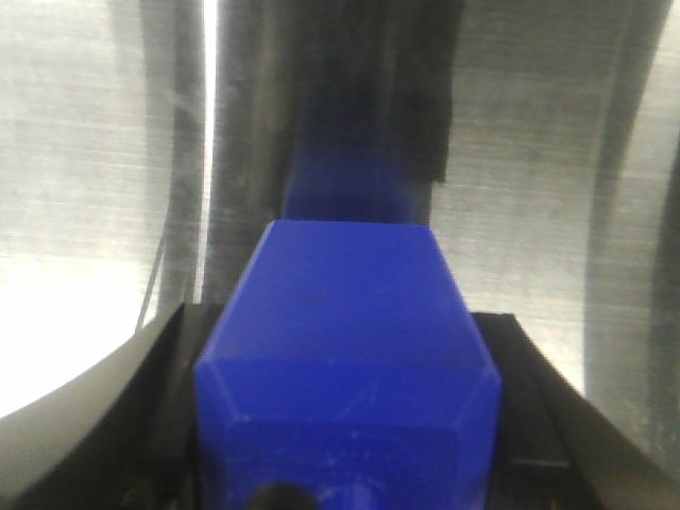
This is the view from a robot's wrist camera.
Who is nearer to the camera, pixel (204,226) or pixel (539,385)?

pixel (539,385)

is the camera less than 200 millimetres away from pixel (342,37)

Yes.

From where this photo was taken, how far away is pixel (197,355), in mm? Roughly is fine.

93

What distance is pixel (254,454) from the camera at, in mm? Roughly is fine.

73

